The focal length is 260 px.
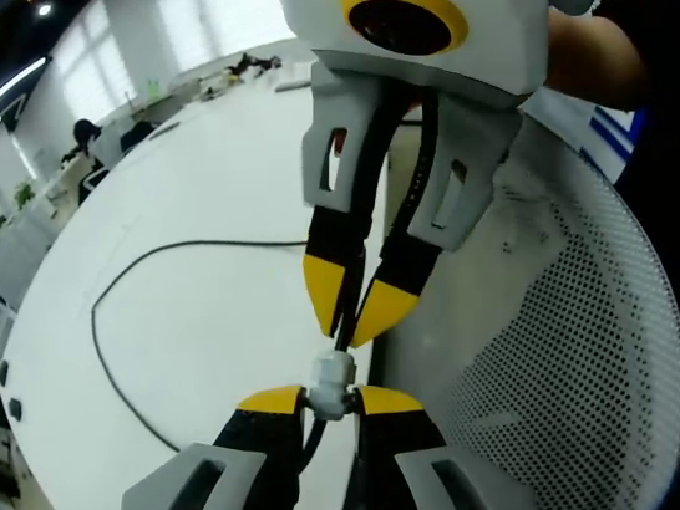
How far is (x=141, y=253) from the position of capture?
0.406 m

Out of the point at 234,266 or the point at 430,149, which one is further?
the point at 234,266

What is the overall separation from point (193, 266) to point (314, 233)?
0.334m

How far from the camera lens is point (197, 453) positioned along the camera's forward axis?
1.81 inches

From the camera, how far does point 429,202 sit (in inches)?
3.52

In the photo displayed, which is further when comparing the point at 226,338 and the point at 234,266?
the point at 234,266

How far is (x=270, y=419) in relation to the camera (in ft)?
0.243

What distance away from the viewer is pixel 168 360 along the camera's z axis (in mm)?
269

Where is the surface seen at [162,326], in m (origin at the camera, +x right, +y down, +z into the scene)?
(-0.250, 0.099, 0.302)

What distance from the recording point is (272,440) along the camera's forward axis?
6.1cm

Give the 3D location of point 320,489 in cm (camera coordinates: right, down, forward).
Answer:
(-1.5, 21.9, 17.4)

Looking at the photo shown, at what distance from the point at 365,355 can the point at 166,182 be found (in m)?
0.646

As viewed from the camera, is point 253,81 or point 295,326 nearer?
point 295,326

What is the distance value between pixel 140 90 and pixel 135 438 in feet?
9.781

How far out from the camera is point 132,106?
5.877ft

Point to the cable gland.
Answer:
(331, 376)

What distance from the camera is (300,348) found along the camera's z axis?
0.893ft

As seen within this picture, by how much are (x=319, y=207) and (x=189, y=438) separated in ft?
0.953
